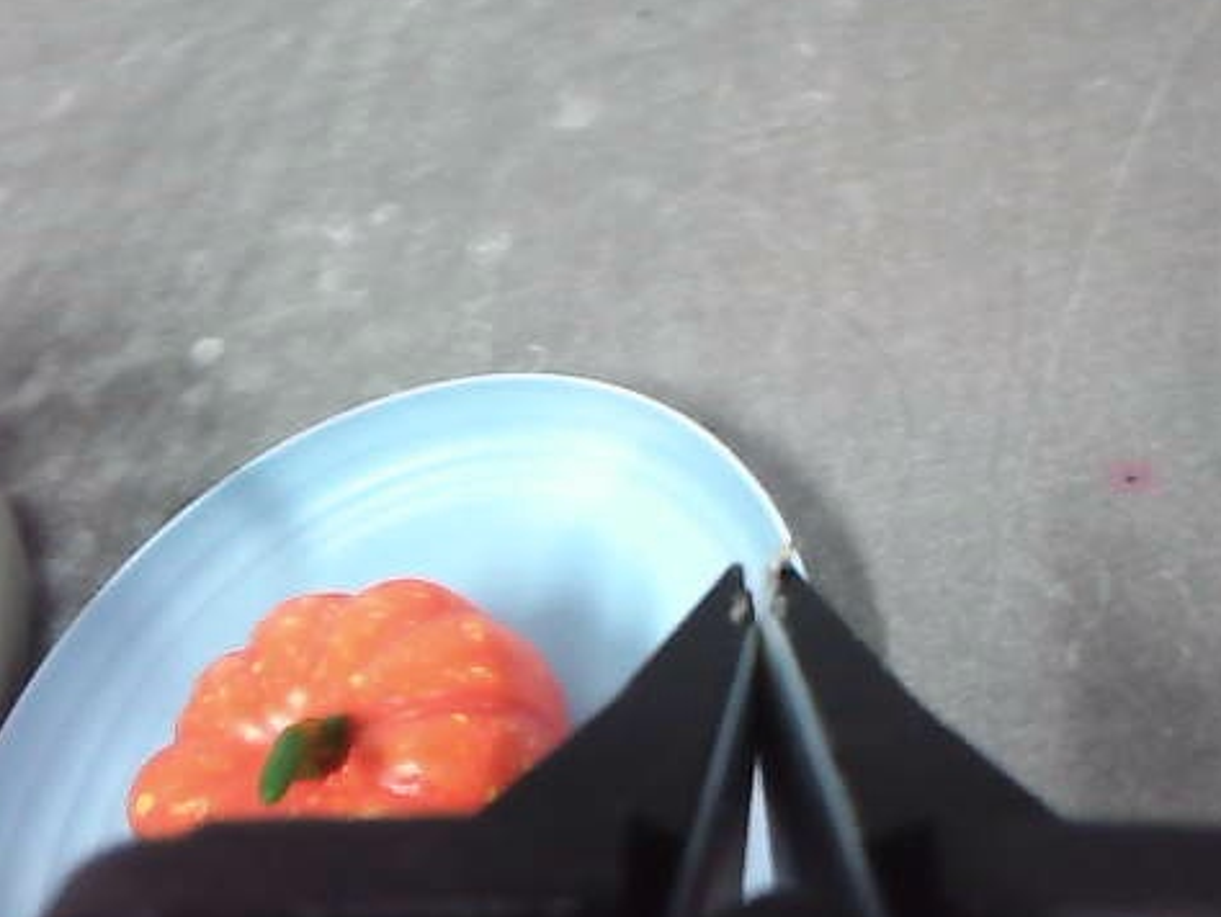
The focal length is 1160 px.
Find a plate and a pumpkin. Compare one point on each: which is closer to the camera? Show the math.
Plate: at (575, 490), depth ≈ 29.3 cm
Pumpkin: at (367, 722), depth ≈ 20.5 cm
Compare the depths: 20.5 < 29.3
Closer: pumpkin
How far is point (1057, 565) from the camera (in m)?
0.25
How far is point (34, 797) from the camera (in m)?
0.27
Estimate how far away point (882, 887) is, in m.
0.07
